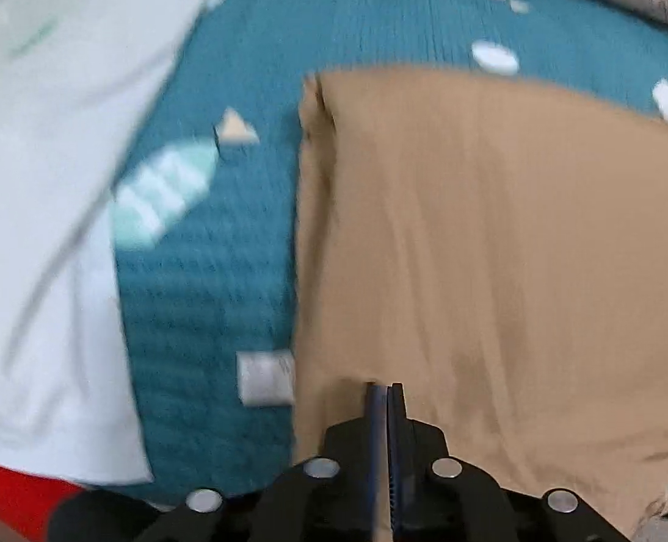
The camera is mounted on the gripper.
Input: i need the depth for the spot at pixel (221, 289)
Give it in centimeters. Format: JSON
Output: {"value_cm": 20.5}
Input: Depth to the spot at pixel (147, 187), please. Give it in centimeters. Format: JSON
Output: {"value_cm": 23.4}
Input: What distance is the spot at pixel (384, 138) from the camera at? Give it in centimeters. Format: JSON
Output: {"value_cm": 17.7}
Input: Range to the spot at pixel (151, 427)? Give it in centimeters. Format: JSON
Output: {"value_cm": 18.0}
